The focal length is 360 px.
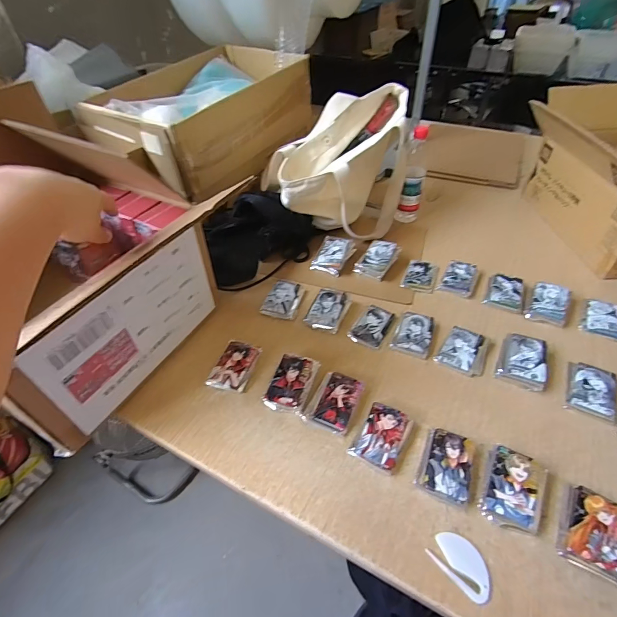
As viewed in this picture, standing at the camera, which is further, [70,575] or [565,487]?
[70,575]

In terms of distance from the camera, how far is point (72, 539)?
3.245 ft

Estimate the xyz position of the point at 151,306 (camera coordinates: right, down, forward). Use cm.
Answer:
(-23.4, -0.3, 53.8)

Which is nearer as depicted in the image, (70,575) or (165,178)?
(165,178)

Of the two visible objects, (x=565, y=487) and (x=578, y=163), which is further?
(x=578, y=163)

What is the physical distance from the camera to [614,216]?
2.237 ft

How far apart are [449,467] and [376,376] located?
0.169 metres

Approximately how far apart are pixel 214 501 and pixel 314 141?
99.1 centimetres

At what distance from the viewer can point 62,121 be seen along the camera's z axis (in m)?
0.787

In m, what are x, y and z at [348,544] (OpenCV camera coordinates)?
(0.048, 0.283, 0.432)

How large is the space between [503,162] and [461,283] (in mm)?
651

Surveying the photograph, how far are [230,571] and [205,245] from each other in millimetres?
881

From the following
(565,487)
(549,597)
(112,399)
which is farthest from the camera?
(112,399)

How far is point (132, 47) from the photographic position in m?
1.235

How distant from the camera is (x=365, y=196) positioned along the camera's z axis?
81.2cm

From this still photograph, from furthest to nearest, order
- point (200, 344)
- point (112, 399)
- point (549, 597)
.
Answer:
1. point (200, 344)
2. point (112, 399)
3. point (549, 597)

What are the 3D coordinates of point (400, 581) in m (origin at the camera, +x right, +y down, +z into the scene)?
(0.105, 0.308, 0.408)

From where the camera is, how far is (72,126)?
80.2cm

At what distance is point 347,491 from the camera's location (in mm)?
475

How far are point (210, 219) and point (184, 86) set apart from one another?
405mm

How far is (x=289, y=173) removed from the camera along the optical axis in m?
0.761

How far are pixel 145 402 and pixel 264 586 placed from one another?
2.337ft

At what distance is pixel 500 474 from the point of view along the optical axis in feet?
1.504
